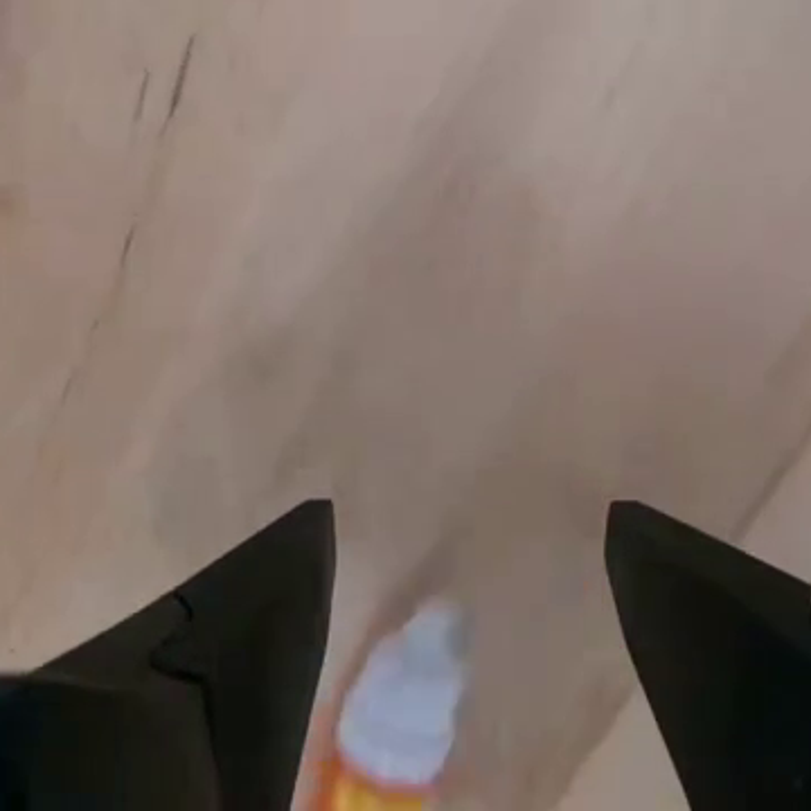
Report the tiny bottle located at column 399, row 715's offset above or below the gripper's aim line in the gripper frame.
Estimate: 3.8 cm down.

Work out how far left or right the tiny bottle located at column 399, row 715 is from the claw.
For the tiny bottle located at column 399, row 715: 1.2 cm to the left.

